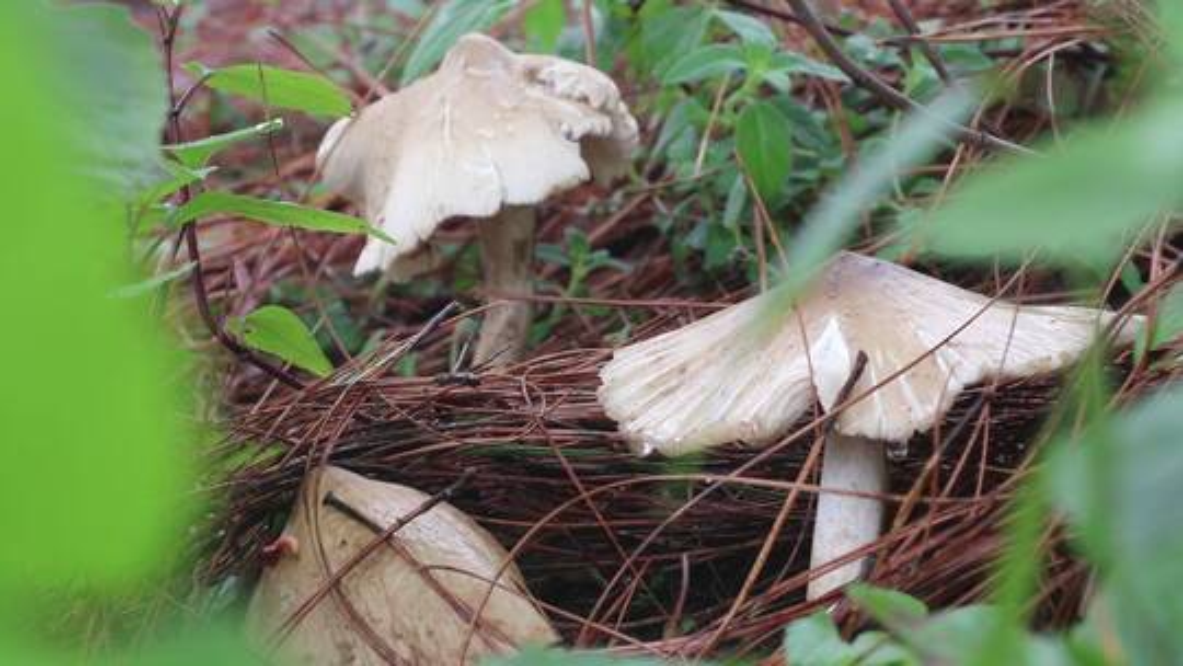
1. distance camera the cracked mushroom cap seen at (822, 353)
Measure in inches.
12.6 inches.
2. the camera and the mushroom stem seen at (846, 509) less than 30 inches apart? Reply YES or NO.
YES.
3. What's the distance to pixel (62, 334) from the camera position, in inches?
6.0 inches.
